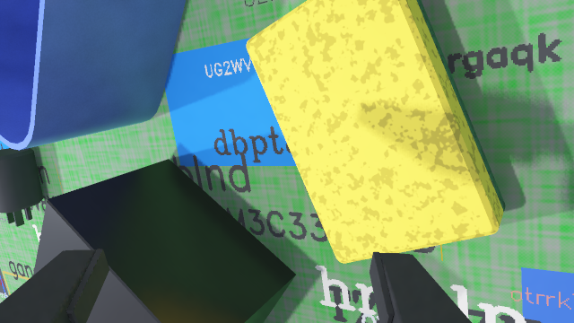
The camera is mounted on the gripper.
Along the viewing direction, how far away is the box seen at [164, 250]?

0.215 m

am i right that the plug seen at [19, 184] is further from camera than the sponge seen at [376, 126]

Yes

Next, the distance between the box seen at [164, 250] and the plug seen at [19, 184].

0.205 m

Work out how far the point at [196, 126] is from the camera's viewpoint.

0.254 m

The point at [239, 83] is how far from the camera?

0.230 m

How far apart are the point at [196, 126] and the sponge seen at [376, 126] in real space, point to point?

0.124 m

The point at [569, 65] is it farther from camera than the point at [0, 197]?

No

